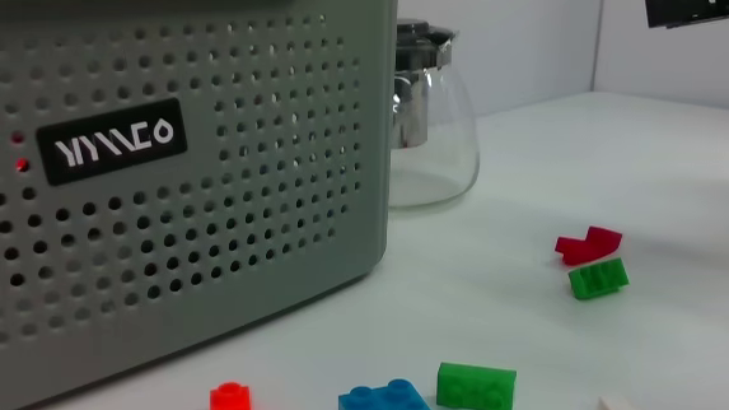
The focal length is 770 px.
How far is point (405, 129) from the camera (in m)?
0.534
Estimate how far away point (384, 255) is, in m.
0.480
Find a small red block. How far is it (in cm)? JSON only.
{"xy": [230, 400], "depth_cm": 30.9}
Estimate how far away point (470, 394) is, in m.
0.317
